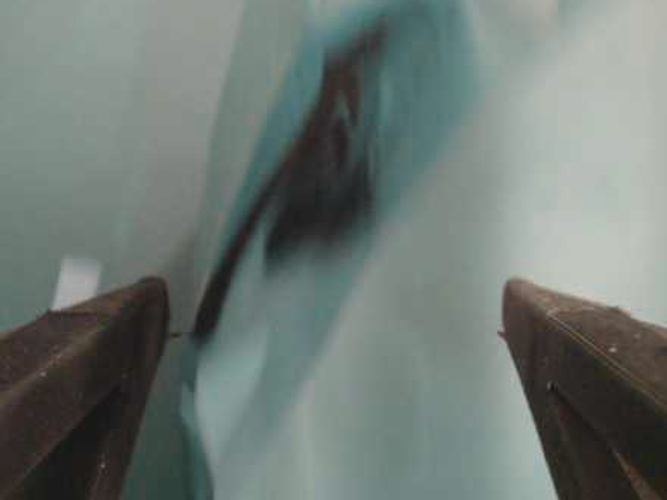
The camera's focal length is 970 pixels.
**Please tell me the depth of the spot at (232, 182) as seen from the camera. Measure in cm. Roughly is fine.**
about 21 cm

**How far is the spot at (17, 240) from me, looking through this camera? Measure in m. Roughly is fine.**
about 0.19 m

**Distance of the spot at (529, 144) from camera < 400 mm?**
yes

